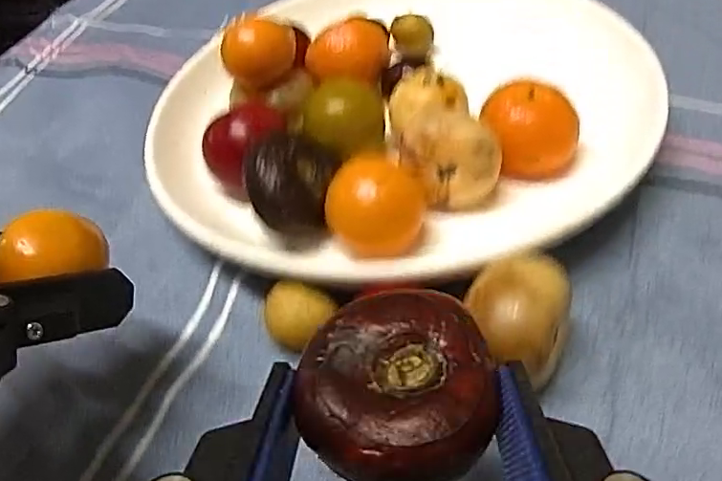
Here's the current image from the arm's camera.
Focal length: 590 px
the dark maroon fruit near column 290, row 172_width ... 3.3 centimetres
